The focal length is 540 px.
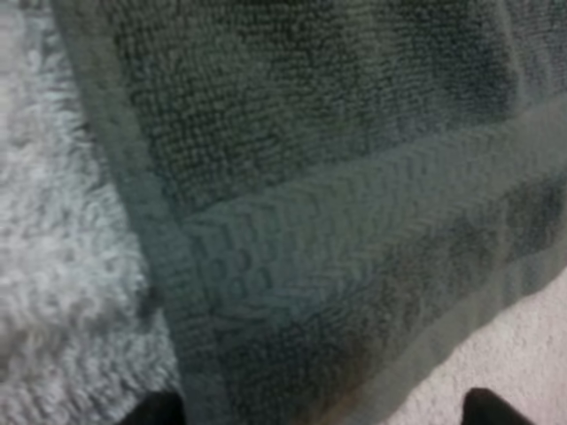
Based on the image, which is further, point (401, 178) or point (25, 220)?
point (401, 178)

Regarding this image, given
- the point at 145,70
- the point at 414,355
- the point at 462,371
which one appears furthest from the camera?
the point at 462,371

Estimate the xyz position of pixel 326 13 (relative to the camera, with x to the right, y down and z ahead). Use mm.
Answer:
(6, -42, 109)

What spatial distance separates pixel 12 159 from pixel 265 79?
0.047 metres

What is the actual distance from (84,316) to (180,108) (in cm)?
3.7

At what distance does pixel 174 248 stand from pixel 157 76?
1.12 inches

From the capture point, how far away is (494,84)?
14.5cm

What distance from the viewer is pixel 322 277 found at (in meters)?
0.115

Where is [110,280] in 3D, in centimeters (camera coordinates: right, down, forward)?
(-3.0, 0.9, 8.8)

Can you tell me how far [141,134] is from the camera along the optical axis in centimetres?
7.6

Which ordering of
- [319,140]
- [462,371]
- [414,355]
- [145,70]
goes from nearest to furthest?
[145,70]
[319,140]
[414,355]
[462,371]

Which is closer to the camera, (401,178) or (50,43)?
(50,43)

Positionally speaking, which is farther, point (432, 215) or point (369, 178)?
point (432, 215)

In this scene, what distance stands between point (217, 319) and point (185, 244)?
14 mm

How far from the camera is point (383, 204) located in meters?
0.127

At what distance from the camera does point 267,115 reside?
0.104 m

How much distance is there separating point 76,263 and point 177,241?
0.62 inches

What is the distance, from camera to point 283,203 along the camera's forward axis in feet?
0.350

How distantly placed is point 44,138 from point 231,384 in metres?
0.049

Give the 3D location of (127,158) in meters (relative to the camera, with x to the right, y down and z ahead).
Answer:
(-0.024, -0.009, 0.077)

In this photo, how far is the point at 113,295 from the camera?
0.089 meters

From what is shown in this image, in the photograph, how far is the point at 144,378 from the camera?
9.7 centimetres

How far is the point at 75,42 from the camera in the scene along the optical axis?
0.081 metres
